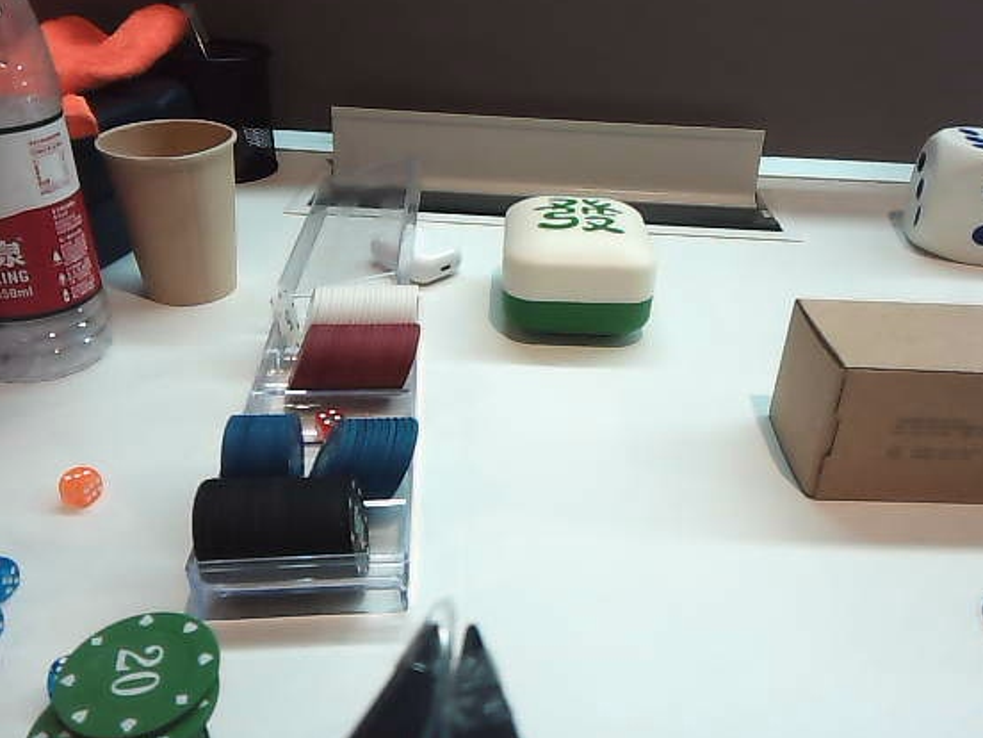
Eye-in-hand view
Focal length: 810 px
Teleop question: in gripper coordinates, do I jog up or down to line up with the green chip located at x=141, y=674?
down
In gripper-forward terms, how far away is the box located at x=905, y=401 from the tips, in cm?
approx. 21.4 centimetres
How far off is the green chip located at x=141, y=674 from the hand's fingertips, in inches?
approx. 5.7 inches
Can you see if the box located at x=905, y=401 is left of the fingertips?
no
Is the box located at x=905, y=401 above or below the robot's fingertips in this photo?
above
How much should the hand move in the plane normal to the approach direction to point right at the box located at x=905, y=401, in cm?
right by 16.2 centimetres; down by 10.6 centimetres
